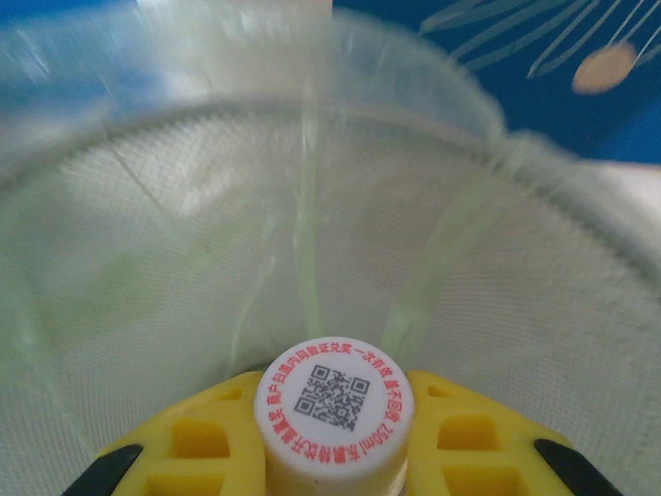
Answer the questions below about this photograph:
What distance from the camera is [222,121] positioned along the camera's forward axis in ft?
0.490

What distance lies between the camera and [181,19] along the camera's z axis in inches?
5.24

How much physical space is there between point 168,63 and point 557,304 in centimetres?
15.5

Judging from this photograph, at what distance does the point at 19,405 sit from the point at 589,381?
0.218 metres

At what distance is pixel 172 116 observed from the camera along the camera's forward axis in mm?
144

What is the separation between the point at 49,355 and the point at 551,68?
33.7cm

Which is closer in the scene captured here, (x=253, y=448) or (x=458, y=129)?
(x=253, y=448)

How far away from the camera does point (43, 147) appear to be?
0.130 metres

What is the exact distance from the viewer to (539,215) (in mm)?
133

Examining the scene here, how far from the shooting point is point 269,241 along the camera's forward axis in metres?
0.207

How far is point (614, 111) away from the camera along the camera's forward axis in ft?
0.992

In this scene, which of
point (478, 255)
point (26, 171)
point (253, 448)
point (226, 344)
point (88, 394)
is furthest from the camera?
point (226, 344)

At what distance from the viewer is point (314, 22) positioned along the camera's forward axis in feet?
0.463

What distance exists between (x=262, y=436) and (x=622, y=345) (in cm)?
11.6

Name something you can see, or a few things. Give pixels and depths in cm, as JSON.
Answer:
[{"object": "white-capped plastic bottle", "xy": [334, 408], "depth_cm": 7.0}, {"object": "tall round translucent grey-green bin", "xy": [496, 207], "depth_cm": 14.1}]

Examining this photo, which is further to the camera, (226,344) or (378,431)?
(226,344)

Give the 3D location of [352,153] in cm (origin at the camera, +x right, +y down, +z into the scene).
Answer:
(0.8, -3.7, 15.8)

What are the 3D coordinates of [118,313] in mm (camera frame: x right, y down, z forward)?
(-104, 32, 197)
